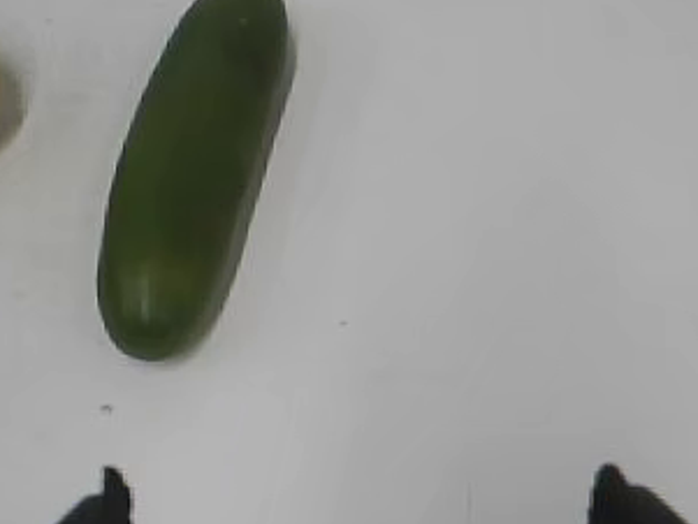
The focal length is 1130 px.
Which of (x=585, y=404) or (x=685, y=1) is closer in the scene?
(x=585, y=404)

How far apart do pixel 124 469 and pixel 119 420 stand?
0.018 metres

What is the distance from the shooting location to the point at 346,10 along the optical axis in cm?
49.7

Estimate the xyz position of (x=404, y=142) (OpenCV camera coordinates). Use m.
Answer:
(0.022, -0.047, 0.451)

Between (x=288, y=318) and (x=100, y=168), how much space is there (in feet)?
0.332

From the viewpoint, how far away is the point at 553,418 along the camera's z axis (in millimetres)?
376

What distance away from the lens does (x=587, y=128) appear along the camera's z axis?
17.99 inches

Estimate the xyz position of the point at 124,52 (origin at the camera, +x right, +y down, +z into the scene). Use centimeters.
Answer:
(-9.3, -8.6, 47.9)

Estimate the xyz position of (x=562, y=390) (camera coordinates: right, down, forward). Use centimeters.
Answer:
(7.2, 4.4, 38.2)

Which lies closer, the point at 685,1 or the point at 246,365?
the point at 246,365

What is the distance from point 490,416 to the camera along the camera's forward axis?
37.6 centimetres

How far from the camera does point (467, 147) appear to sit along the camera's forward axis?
45.0cm

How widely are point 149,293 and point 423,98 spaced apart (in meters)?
0.158

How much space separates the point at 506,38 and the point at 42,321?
227 mm

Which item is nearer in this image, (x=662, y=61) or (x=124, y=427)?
(x=124, y=427)

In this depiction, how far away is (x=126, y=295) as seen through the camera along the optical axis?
0.364 meters

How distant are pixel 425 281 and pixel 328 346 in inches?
1.77

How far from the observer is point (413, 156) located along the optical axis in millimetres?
447

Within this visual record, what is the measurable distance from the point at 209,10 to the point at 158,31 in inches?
2.02

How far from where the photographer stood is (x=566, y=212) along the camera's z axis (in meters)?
0.430

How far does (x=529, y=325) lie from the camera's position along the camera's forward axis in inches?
15.69
